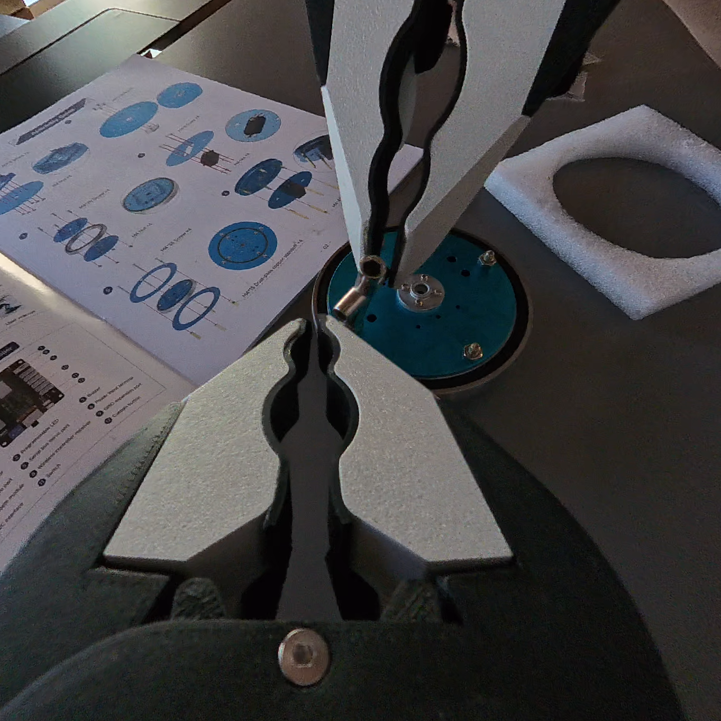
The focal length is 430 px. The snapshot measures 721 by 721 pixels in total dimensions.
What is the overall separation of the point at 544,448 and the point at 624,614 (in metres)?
0.128

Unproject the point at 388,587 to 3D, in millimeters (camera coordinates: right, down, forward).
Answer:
(4, 38, 72)

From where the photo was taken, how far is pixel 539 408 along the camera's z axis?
0.634 ft

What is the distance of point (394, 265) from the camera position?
0.154m

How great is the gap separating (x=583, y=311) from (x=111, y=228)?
0.874ft

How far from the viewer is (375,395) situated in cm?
9.8

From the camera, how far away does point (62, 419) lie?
170mm

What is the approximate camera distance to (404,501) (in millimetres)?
74

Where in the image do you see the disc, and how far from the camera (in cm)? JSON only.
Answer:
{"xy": [441, 341], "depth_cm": 18.0}

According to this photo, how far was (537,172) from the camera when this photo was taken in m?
0.254

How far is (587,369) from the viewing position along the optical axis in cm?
20.3

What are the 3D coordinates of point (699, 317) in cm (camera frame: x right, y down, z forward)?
(15.6, -2.0, 21.9)

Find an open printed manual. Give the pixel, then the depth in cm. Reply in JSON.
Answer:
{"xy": [40, 319], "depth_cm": 20.2}

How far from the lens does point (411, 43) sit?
13.2 centimetres
